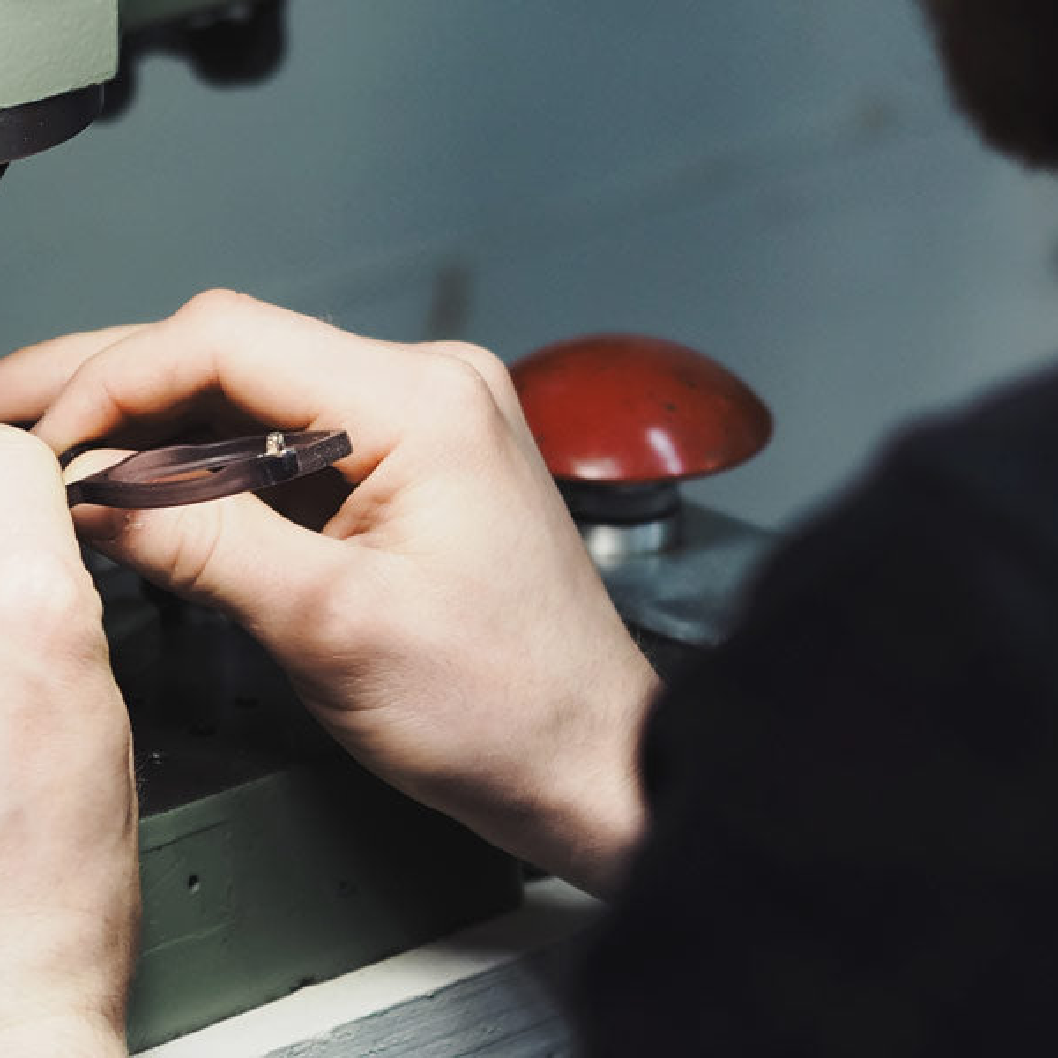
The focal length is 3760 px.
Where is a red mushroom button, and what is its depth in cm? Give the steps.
Location: (637, 409)
Opposite edges: (517, 394), (773, 429)
Apparent size = sqrt((773 - 517)^2 + (429 - 394)^2) = 258 px
True size: about 6.0 cm
Depth = focal length * true size / apparent size = 3760 * 6.0 / 258 = 87.4 cm
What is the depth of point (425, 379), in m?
0.772
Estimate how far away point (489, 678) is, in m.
0.766
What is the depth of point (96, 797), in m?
0.700
